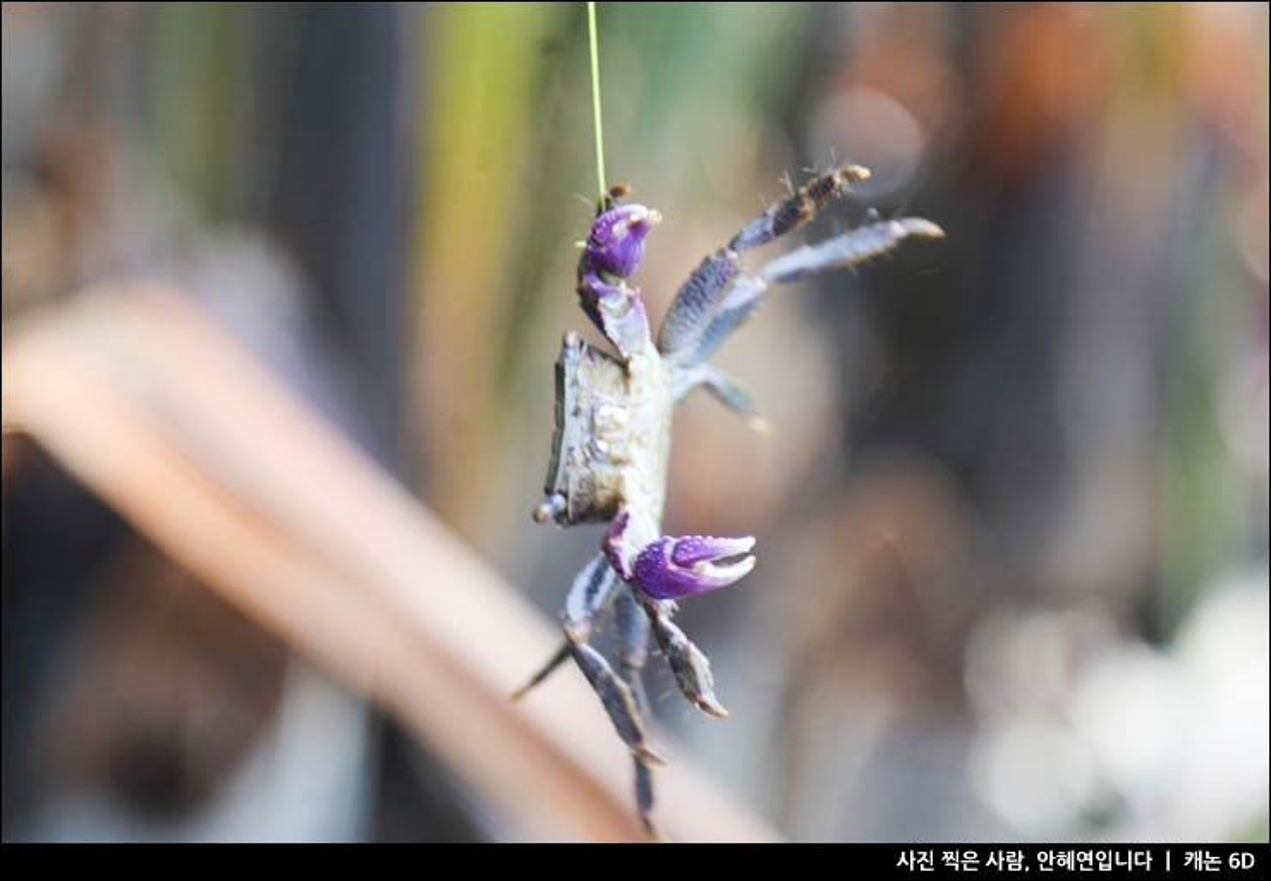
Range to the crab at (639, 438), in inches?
about 8.2 in
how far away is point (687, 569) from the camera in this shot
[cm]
about 19.4 cm
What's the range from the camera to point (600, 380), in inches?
about 8.2 in
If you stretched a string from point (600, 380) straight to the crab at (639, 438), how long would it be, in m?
about 0.008 m
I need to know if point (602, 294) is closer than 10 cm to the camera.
nope
